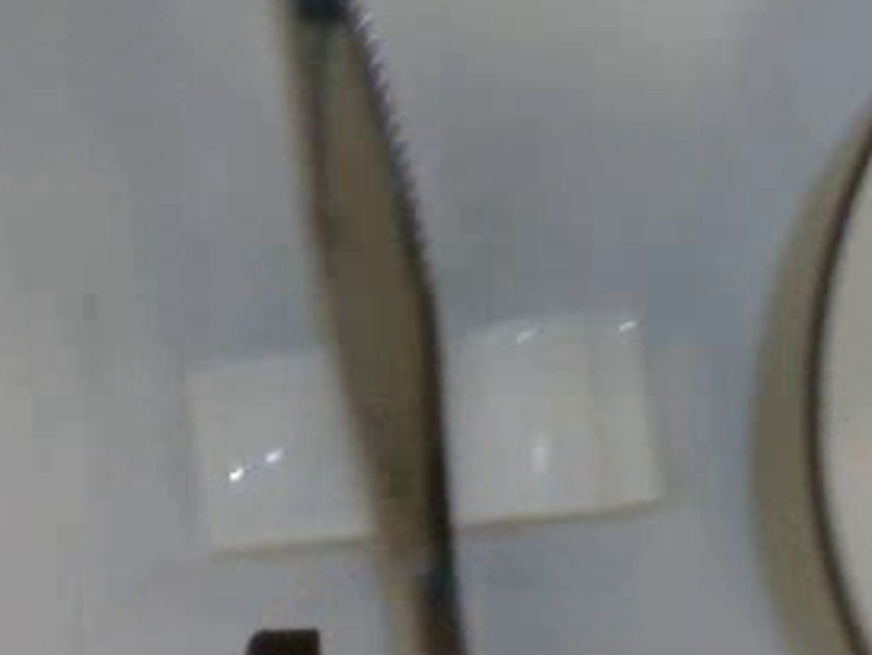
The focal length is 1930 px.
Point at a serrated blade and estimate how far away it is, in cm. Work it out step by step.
Pixel: (372, 273)
Opposite edges: (344, 383), (439, 366)
Apparent size = √((439 − 344)² + (383 − 366)²) = 97 px
Physical size ≈ 1.6 cm
Depth = focal length × physical size / apparent size = 1930 × 1.6 / 97 = 31.8 cm
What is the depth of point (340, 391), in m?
0.313
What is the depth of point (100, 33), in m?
0.329
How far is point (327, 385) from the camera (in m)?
0.313
